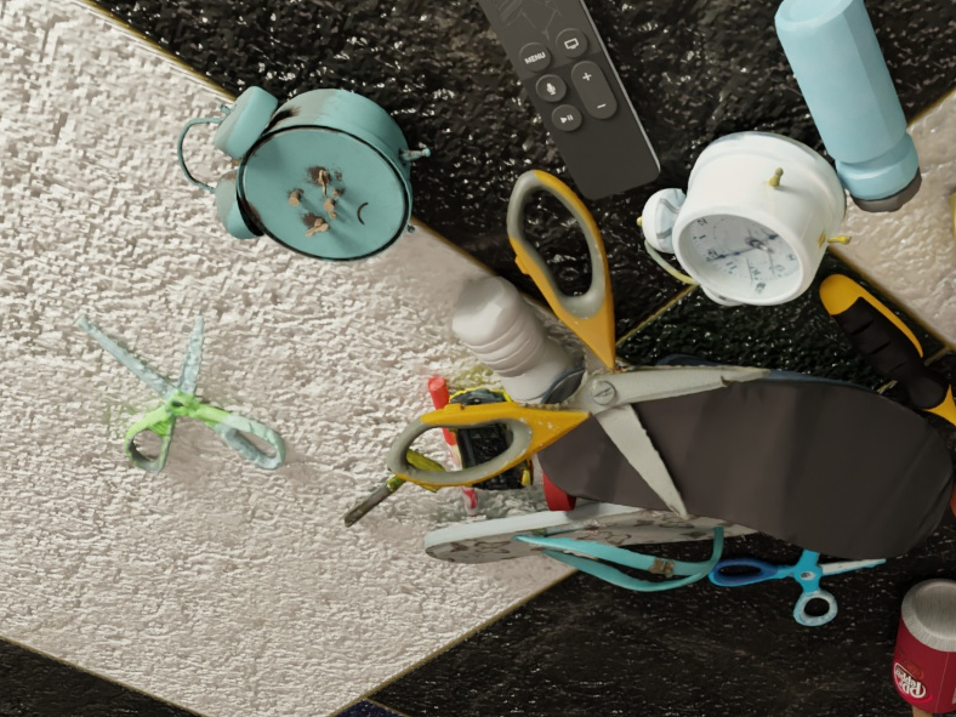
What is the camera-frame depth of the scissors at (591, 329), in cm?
62.7
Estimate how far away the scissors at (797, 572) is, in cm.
85.7
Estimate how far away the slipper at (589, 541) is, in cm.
78.6
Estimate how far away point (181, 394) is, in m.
0.737
